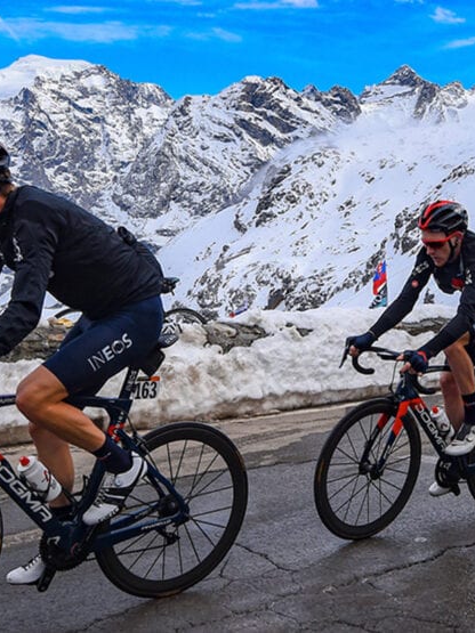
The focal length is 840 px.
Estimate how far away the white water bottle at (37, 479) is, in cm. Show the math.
Edge pixels: (20, 458), (57, 498)
Actual span ≈ 24.4 cm
Apparent span = √((57 − 20)² + (498 − 458)²) = 54 px
Distance from the camera = focal length × actual span / apparent span = 840 × 24.4 / 54 = 379.6 cm
